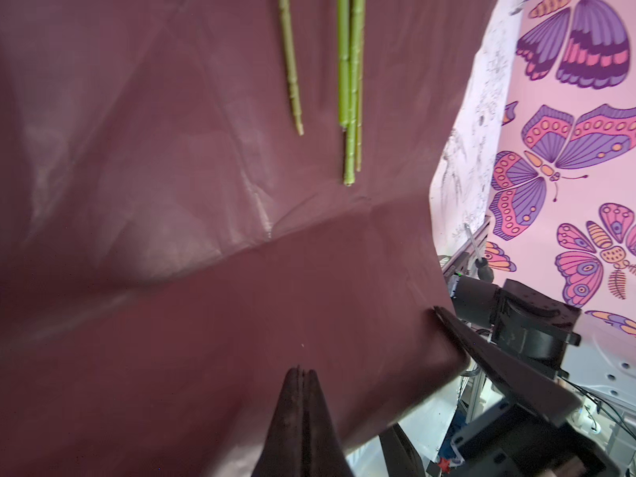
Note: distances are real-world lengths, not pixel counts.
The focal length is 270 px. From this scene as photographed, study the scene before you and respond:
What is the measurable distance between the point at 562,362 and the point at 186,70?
44.6 cm

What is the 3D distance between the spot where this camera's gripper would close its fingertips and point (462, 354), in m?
0.164

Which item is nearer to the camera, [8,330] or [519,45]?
[8,330]

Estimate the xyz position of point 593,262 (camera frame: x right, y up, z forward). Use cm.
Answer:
(54.0, -4.3, 56.7)

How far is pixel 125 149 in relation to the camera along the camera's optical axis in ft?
0.273

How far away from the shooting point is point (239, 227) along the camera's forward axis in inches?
4.87

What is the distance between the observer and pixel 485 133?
0.467 metres

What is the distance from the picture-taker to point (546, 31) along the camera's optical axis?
52.2 centimetres

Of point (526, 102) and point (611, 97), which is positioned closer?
point (611, 97)

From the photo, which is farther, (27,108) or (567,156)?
(567,156)

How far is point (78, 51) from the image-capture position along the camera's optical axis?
70 millimetres

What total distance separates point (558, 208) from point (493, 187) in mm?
119

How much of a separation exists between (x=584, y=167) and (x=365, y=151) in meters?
0.588

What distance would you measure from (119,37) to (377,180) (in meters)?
0.169

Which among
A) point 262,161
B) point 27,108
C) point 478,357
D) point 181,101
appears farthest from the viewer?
point 478,357

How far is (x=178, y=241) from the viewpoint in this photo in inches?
4.07

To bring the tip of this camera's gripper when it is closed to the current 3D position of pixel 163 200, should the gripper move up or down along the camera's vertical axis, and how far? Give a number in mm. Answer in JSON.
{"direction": "up", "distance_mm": 62}

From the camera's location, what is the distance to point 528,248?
2.057ft

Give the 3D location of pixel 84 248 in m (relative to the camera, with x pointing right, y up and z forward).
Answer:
(-0.075, -0.003, 0.081)

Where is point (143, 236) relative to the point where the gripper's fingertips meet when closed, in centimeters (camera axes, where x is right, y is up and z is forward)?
(-5.6, 5.0, -0.2)

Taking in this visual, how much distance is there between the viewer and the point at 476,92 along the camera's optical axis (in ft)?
1.240

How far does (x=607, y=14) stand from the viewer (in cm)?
47.4

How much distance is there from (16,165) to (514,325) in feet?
1.498

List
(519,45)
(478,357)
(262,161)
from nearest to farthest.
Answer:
(262,161), (478,357), (519,45)

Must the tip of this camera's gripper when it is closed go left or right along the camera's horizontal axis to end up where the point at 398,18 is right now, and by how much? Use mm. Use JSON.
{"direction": "right", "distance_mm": 64}

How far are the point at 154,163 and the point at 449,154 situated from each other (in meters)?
0.339

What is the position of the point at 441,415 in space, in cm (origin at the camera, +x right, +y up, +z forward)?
(29.8, -40.1, 67.9)
